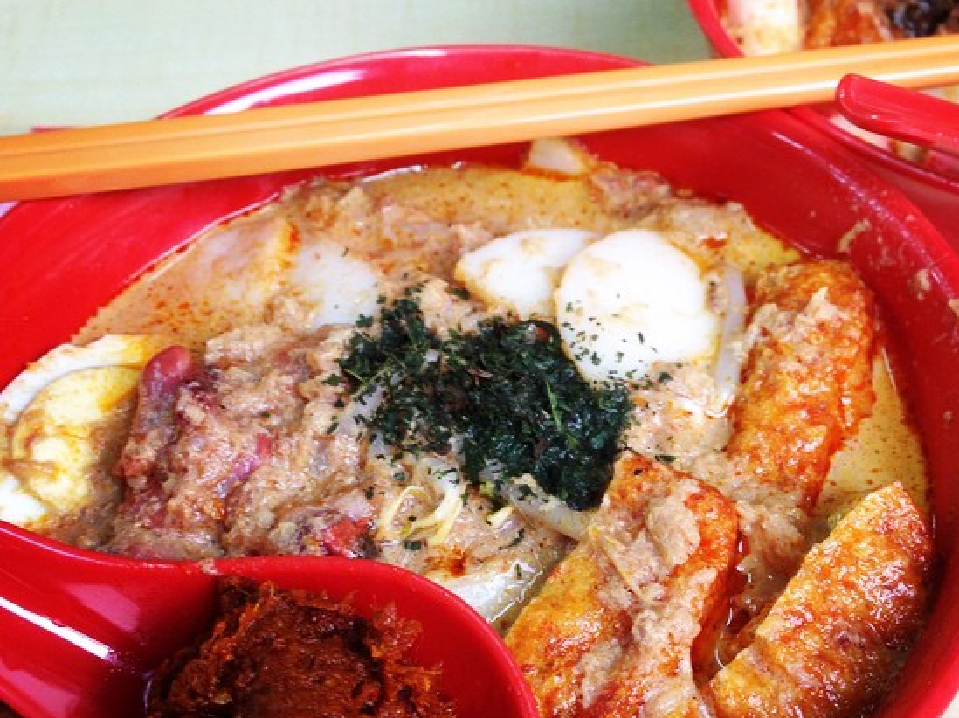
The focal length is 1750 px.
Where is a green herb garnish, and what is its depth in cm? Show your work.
Location: (486, 399)
Edge pixels: (346, 350), (619, 448)
Size in pixels = sqrt((619 - 346)**2 + (448 - 350)**2) = 290 px
Physical size ~ 4.8 cm
Depth = focal length * physical size / size in pixels = 1750 * 4.8 / 290 = 29.0 cm
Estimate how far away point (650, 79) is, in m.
0.304
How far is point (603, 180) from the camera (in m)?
0.331
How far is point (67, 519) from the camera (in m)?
0.289
